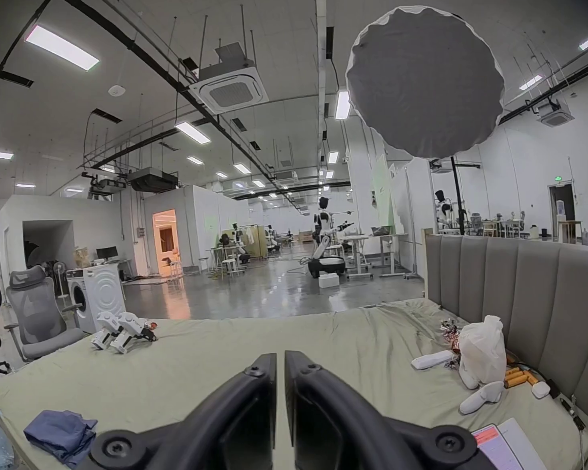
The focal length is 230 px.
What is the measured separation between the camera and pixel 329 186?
741.1 cm

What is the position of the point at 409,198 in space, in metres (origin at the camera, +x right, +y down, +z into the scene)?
(1.831, -0.599, 3.302)

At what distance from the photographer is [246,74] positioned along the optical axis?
9.051 ft

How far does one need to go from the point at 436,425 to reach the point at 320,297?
2811 mm

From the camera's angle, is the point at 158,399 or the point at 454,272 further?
the point at 454,272

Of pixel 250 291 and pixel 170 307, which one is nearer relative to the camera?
pixel 170 307

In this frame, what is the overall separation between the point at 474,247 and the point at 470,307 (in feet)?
0.768

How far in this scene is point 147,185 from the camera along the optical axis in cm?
635.7

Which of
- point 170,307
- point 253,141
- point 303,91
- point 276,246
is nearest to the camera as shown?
point 170,307

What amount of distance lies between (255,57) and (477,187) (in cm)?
869.8

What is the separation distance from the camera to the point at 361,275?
4.010 metres

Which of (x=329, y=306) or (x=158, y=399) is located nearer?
(x=158, y=399)

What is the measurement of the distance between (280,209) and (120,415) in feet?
24.408

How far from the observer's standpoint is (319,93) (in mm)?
4775

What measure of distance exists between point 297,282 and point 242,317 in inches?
68.87

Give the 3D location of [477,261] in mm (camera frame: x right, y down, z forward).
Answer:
(678, 78, 660)

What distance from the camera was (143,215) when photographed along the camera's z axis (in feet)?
23.173

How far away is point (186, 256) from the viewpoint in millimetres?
6965

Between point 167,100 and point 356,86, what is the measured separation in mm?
6234

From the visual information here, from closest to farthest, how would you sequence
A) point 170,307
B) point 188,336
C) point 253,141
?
point 188,336, point 170,307, point 253,141

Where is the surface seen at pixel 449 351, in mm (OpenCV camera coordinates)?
(514, 361, 561)

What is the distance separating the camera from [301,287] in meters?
3.782

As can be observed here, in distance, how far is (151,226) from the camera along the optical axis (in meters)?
7.034
